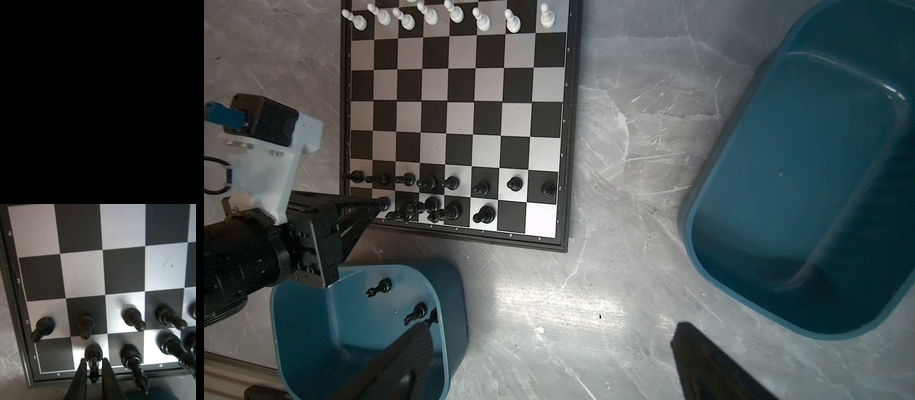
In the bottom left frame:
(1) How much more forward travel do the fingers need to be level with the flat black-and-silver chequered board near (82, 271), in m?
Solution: 0.036
